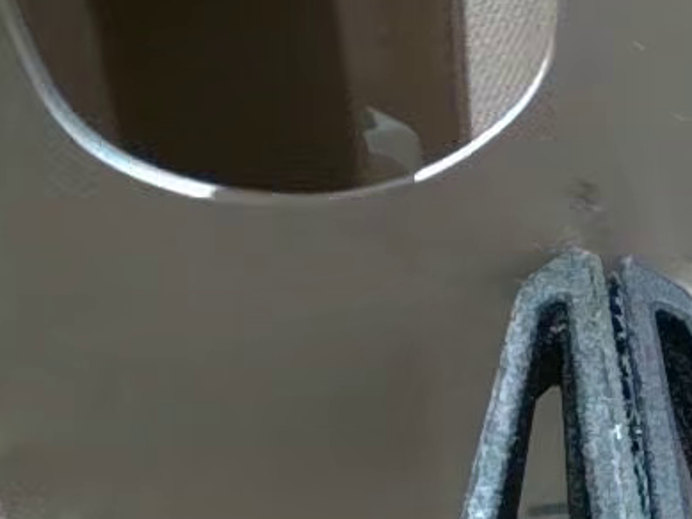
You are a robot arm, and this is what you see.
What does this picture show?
A close view of a plain grey-brown surface with a rounded, bright-edged opening or panel at the top, and grey gripper fingers at the lower right.

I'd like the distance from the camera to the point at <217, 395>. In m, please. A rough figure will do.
Around 0.13 meters.

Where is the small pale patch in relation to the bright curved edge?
The pale patch is inside the area bounded by the bright curved edge, near its lower right.

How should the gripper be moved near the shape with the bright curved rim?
Move it slowly and keep the fingertips from knocking or scraping the rim.

